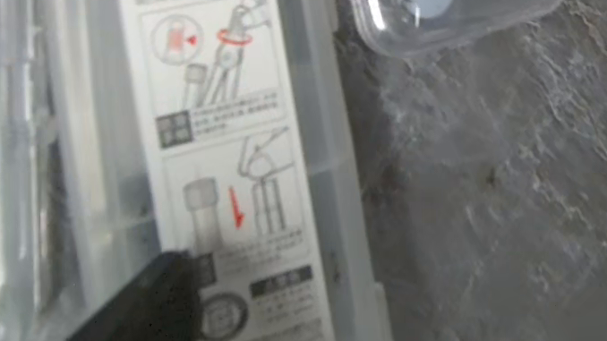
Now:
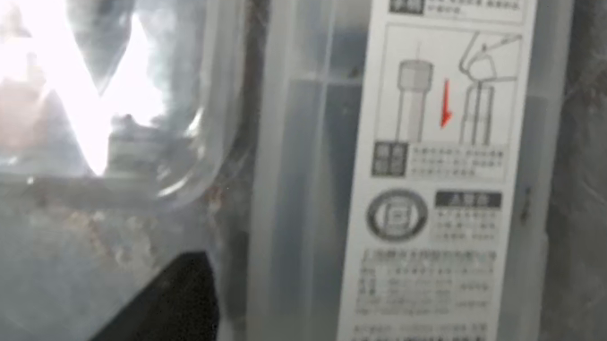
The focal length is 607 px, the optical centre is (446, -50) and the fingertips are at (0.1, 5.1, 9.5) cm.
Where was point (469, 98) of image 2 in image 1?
[256, 195]
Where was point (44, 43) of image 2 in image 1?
out of view
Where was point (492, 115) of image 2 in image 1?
[282, 203]
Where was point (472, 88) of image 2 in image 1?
[256, 186]
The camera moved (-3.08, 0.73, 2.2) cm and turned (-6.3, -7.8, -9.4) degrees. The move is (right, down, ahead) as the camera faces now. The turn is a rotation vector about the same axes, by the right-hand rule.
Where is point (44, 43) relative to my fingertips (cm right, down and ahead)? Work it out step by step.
Same point in image 1: out of view, so can't triangulate
Depth by eye ≈ 9.9 cm
Right of the camera = (x − centre x) × depth / focal length = (44 − 446) × 9.9 / 607 = -6.6 cm
Down from the camera = (y − centre y) × depth / focal length = (43 − (-50)) × 9.9 / 607 = 1.5 cm
From the fingertips = (right, down, depth) − fingertips = (-6.6, 1.5, 9.9) − (0.1, 5.1, 9.5) = (-6.7, -3.6, 0.4) cm
Would closing now pinch that exact spot? no
